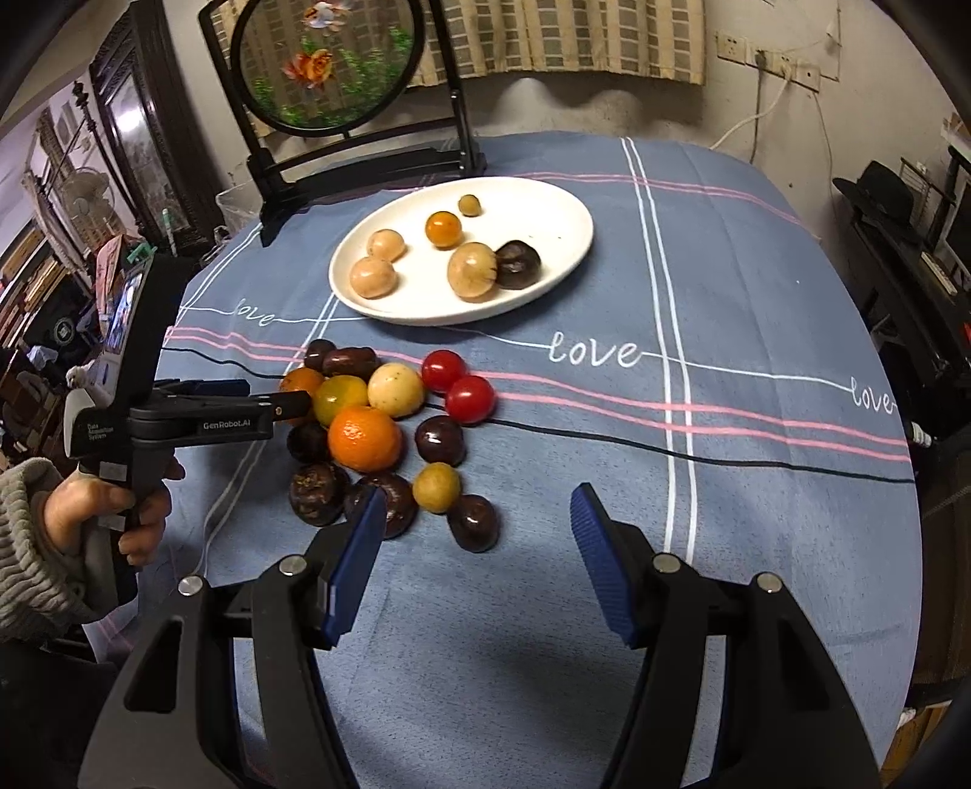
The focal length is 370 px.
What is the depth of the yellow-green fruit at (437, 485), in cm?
20.7
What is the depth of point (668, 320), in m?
0.254
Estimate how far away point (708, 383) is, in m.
0.216
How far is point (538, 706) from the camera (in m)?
0.134
